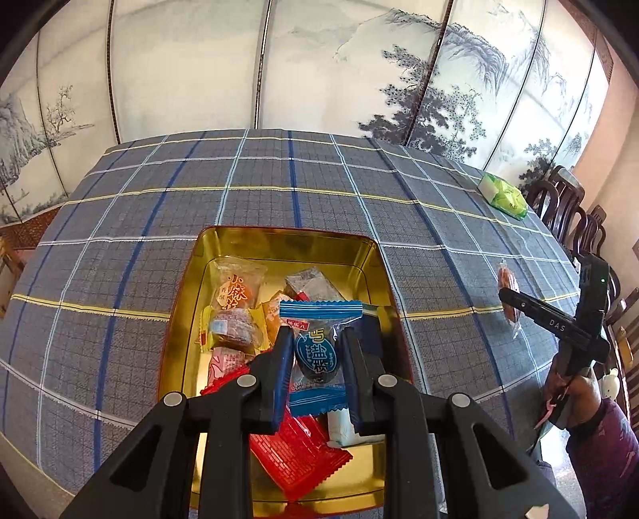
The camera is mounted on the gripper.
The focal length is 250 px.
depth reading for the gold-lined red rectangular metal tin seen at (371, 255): 0.240 m.
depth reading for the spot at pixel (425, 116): 0.636 m.
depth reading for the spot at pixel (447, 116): 0.638 m.
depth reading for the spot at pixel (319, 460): 0.136 m.
